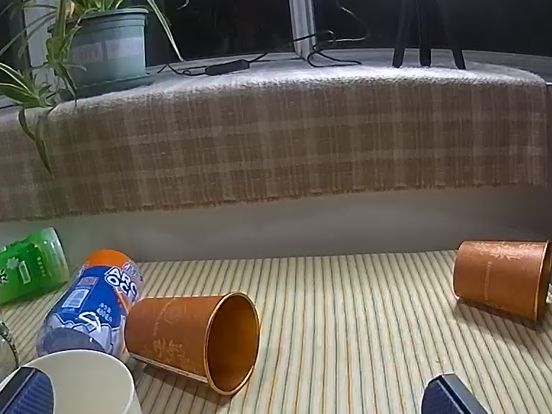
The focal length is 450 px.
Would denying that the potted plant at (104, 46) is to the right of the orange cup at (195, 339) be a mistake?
No
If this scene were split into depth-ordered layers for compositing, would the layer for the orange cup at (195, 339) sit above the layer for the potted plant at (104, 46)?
Yes
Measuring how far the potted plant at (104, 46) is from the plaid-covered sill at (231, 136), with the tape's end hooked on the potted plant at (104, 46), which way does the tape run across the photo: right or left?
Right
